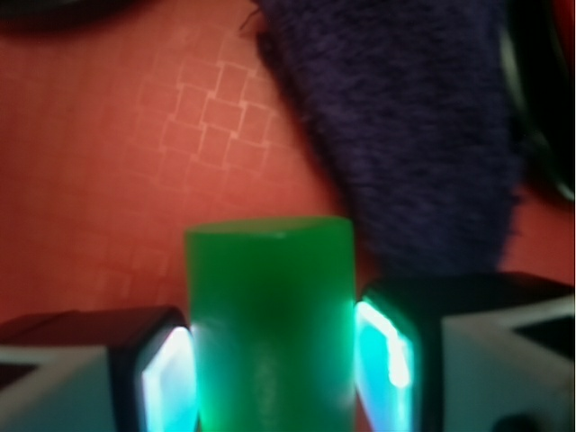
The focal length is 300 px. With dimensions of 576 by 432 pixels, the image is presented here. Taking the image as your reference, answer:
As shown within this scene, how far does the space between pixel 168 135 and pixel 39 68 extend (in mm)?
37

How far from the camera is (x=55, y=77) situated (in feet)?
0.221

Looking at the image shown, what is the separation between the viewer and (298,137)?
74 mm

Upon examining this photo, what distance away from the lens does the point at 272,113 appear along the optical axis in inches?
2.87

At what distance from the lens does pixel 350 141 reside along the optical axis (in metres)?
0.062

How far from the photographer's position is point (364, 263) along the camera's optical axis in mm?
75

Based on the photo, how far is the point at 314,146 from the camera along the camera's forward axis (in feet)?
0.226

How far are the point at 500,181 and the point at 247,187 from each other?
58 millimetres

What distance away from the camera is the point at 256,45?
72mm

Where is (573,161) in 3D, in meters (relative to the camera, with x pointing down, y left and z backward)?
(-0.016, -0.079, -0.069)

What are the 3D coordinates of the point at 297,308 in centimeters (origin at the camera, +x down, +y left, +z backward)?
(1.6, -0.4, -5.4)

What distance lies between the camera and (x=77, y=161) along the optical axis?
2.72 inches

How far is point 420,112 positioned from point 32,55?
0.093 metres

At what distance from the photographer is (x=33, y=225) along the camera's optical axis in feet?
0.226

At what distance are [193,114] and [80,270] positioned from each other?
0.154 feet

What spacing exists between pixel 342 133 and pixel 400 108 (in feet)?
0.046

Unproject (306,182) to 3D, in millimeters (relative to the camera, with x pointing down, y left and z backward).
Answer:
(-10, -8, -75)

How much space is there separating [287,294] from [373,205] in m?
0.027
